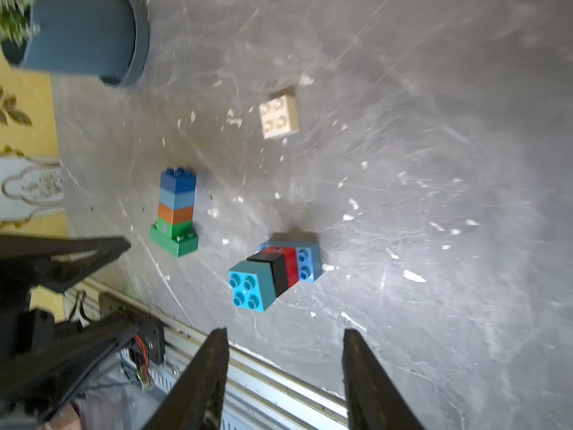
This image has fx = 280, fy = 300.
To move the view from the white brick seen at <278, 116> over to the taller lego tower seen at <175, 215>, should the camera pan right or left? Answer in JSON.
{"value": "left"}
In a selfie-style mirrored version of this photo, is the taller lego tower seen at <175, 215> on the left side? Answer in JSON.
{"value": "no"}
